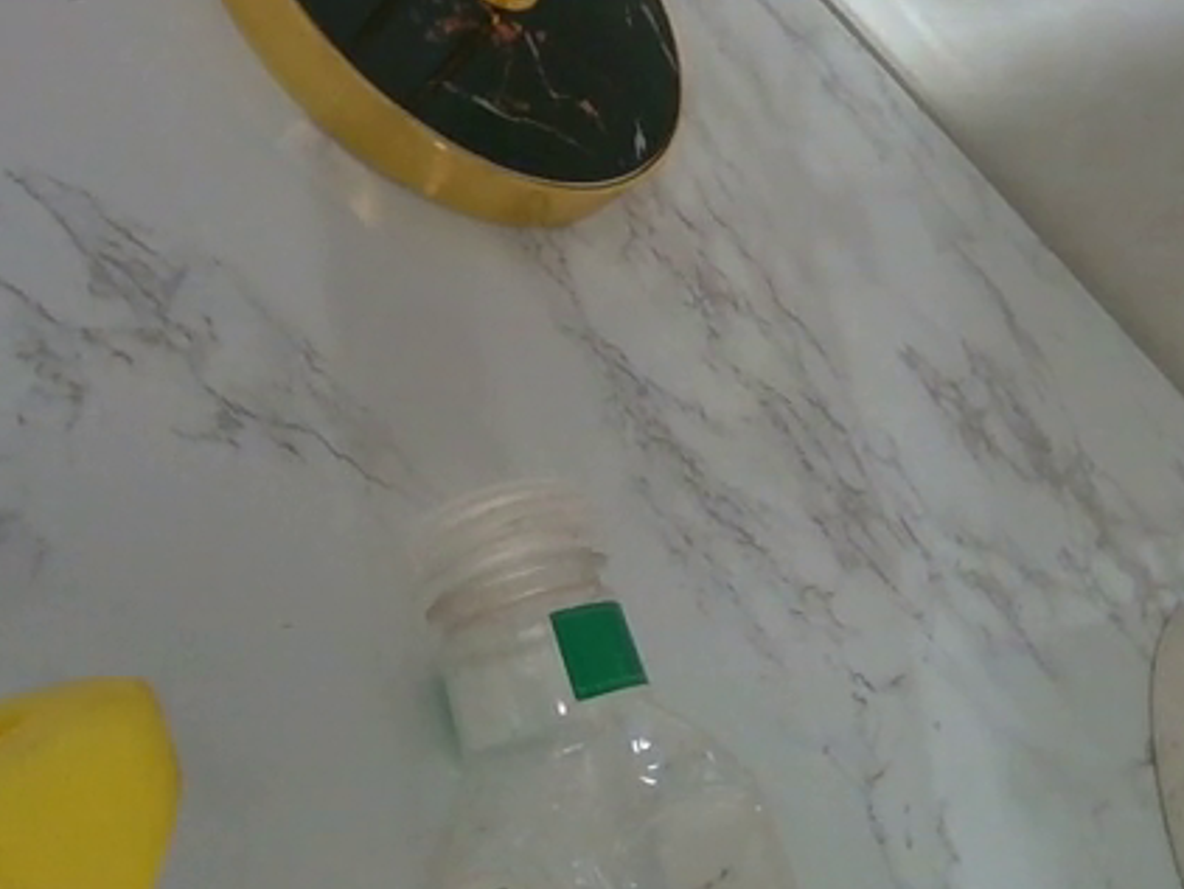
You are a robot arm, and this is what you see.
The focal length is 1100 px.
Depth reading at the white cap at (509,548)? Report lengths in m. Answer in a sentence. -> It's roughly 0.226m from the lens.
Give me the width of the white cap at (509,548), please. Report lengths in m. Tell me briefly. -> Around 0.024m, I'd say.
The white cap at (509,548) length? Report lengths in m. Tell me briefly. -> around 0.037m
